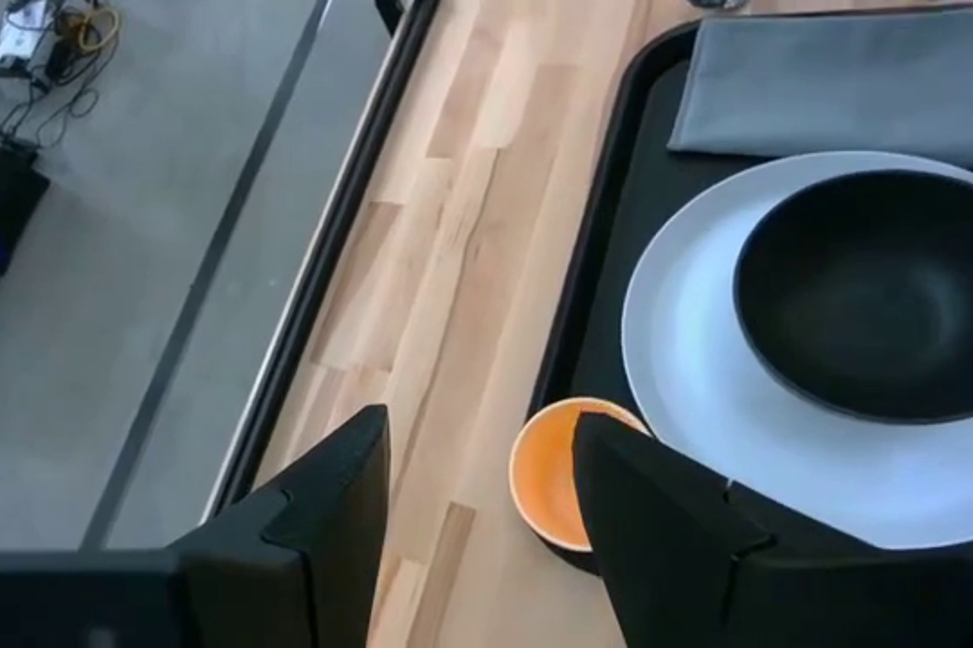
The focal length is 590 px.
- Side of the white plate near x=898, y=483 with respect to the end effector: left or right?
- Right.
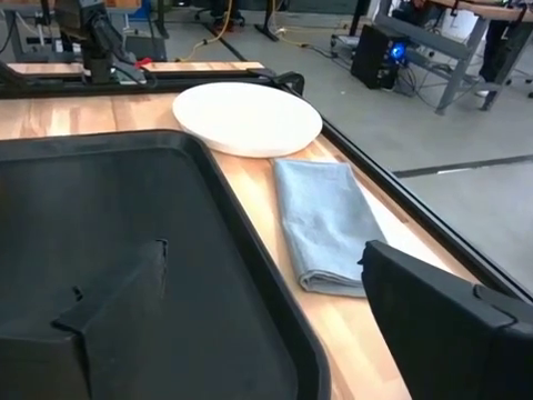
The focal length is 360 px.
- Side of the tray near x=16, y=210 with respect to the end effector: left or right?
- Left.
